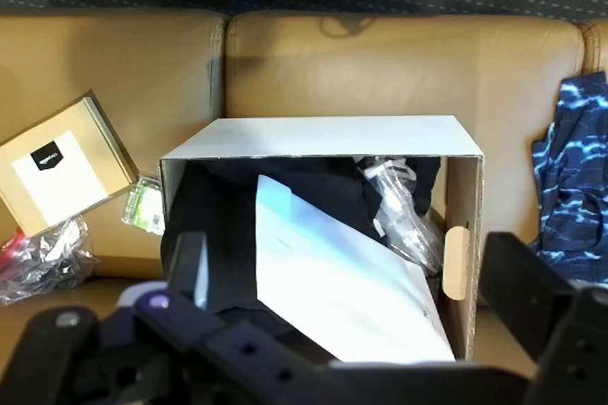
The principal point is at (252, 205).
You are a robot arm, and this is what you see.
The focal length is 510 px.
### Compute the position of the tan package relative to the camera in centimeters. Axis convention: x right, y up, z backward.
-34.0, 6.3, -89.4

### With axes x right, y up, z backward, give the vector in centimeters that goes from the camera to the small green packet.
-19.2, -0.2, -91.5

